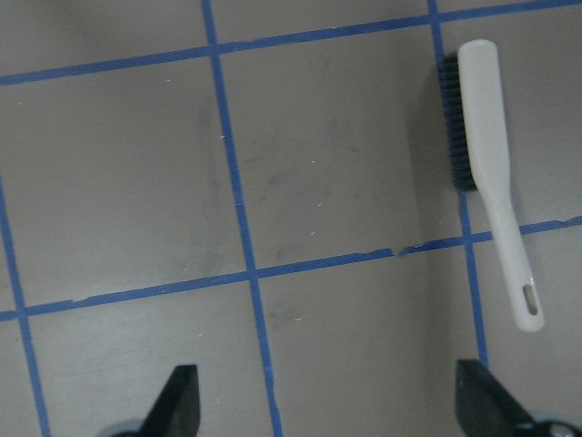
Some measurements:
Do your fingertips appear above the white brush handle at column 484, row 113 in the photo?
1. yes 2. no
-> 2.
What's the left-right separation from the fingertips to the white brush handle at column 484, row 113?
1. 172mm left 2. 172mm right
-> 2.
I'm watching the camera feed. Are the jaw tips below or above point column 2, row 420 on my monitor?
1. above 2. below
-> 1.
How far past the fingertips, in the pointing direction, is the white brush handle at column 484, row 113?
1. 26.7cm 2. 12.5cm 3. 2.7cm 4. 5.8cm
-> 1.
